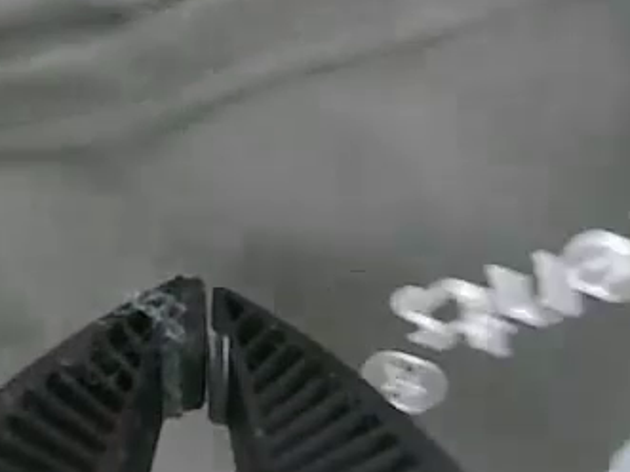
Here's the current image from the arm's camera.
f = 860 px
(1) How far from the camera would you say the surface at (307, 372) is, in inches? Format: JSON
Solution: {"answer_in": 4.5}
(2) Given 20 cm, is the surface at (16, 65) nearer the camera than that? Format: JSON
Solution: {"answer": true}
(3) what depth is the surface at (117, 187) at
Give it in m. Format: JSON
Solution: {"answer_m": 0.156}
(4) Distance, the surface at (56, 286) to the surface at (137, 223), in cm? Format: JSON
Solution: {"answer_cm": 1.9}
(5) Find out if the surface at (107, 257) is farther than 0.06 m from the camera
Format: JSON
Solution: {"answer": true}
